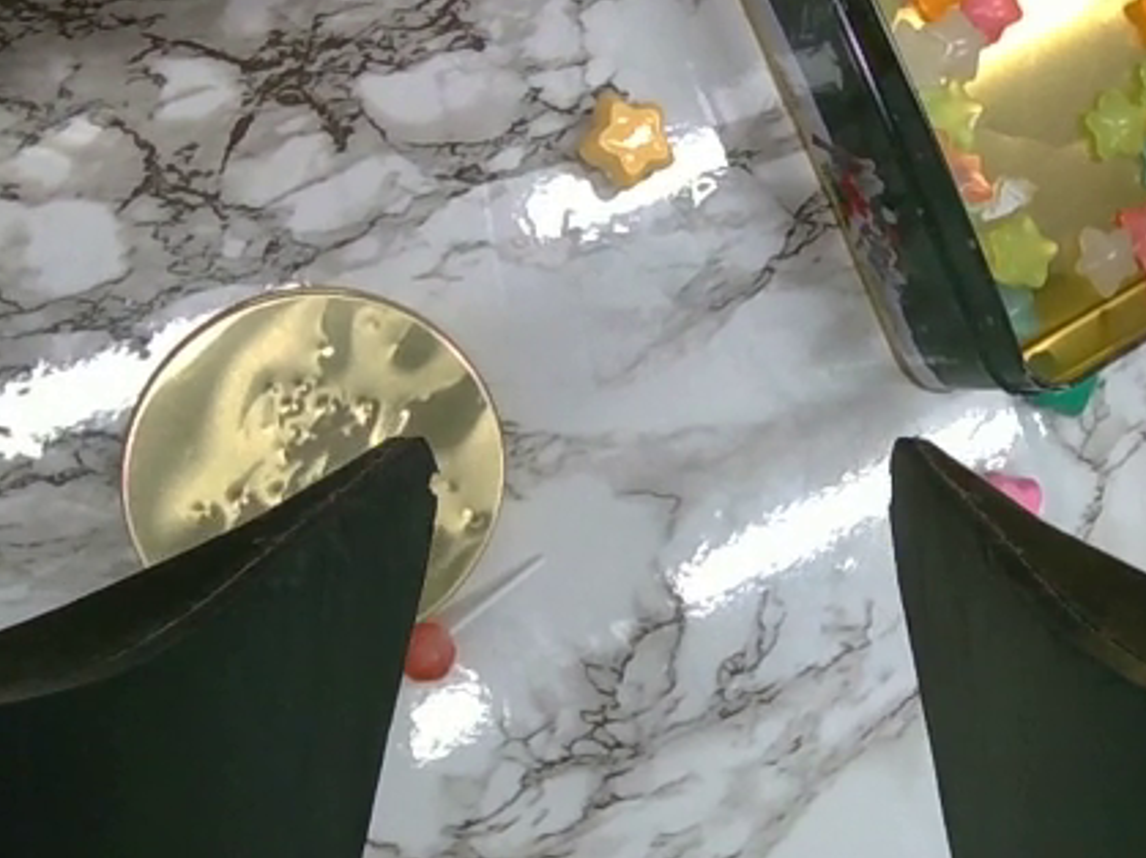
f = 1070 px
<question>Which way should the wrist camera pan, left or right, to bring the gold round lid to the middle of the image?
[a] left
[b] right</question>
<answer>a</answer>
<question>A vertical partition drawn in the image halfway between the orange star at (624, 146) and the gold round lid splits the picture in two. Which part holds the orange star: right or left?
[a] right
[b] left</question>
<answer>a</answer>
